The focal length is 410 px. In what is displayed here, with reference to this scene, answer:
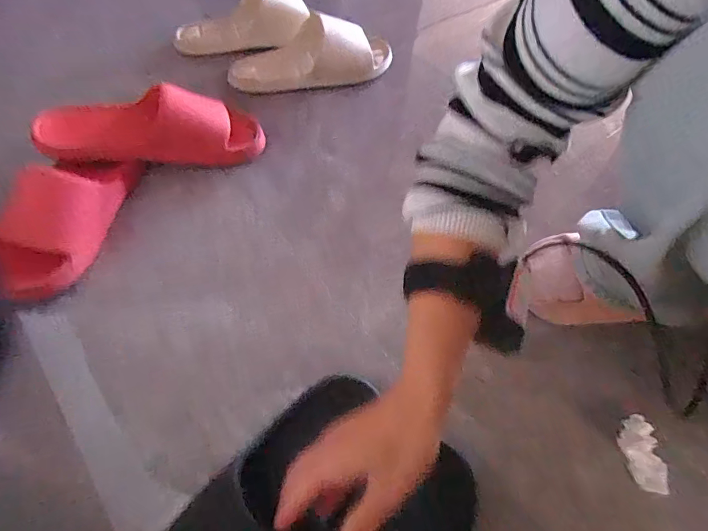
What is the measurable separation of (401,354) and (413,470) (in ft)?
0.586

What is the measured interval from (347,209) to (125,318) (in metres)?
0.284

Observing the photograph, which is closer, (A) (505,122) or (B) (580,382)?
(A) (505,122)

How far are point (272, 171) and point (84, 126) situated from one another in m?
0.235

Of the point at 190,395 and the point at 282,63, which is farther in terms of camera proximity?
the point at 282,63

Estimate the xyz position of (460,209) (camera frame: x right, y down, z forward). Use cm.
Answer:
(7.0, -3.7, 27.1)

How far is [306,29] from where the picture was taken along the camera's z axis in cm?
69.3

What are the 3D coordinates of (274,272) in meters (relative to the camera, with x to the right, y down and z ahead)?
(-0.095, 0.008, 0.491)

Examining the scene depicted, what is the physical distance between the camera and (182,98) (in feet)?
1.779

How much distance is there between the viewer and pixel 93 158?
524mm

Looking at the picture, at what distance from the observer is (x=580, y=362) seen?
1.442ft

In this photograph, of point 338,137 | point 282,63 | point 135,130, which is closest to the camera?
point 135,130

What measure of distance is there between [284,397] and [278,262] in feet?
0.536

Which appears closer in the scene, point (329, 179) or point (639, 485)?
point (639, 485)

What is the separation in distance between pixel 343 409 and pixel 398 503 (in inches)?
5.33

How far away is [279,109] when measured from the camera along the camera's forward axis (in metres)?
0.649

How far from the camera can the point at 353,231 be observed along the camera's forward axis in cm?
51.9

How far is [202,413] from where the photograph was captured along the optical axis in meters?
0.391

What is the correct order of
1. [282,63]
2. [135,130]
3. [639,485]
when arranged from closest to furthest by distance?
[639,485] < [135,130] < [282,63]

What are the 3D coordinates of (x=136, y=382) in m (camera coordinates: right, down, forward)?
(-0.210, 0.113, 0.398)

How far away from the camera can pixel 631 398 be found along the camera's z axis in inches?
16.78

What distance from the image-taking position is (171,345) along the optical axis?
426 mm

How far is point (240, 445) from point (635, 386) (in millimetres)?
405
